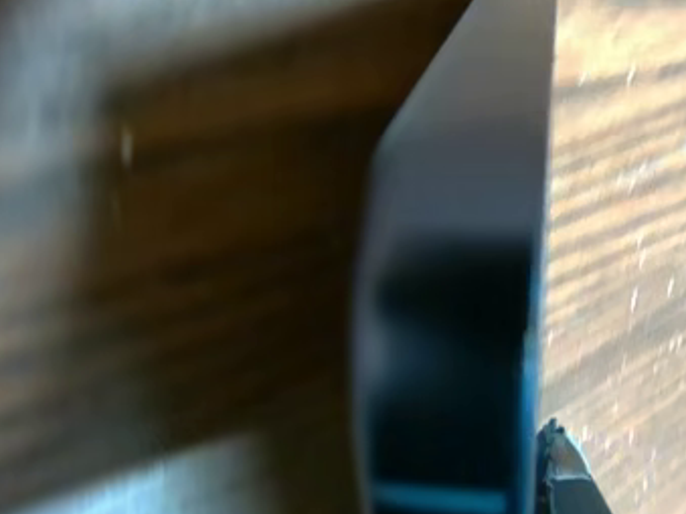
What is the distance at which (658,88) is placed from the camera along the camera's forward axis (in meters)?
0.108

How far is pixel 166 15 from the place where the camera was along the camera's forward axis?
0.224 ft

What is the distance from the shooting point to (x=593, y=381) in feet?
0.446

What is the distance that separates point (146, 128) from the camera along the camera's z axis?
0.237 feet

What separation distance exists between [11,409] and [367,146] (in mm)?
50

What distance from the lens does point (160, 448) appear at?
0.294ft

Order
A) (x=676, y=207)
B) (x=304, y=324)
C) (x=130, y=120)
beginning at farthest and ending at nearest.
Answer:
(x=676, y=207) > (x=304, y=324) > (x=130, y=120)

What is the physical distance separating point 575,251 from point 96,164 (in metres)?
0.080

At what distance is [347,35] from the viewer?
0.254ft

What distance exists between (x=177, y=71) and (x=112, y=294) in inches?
1.00

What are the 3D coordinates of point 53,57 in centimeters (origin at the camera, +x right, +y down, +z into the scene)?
(-2.6, -1.9, 6.6)

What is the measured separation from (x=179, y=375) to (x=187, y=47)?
3.9 cm

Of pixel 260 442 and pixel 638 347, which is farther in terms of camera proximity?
pixel 638 347

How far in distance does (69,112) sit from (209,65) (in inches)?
0.56

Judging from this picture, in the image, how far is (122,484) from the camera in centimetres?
8.9

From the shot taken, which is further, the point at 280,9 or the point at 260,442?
the point at 260,442

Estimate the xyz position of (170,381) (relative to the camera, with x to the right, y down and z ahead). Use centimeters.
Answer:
(-2.0, 1.5, 8.6)

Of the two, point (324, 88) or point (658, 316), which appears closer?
point (324, 88)

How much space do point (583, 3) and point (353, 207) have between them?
0.046 metres

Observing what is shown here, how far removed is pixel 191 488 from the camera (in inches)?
3.73

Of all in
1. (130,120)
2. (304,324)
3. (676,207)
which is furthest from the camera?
(676,207)

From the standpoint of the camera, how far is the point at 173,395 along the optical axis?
87 mm

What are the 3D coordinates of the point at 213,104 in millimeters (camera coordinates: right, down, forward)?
(-14, -17, 74)
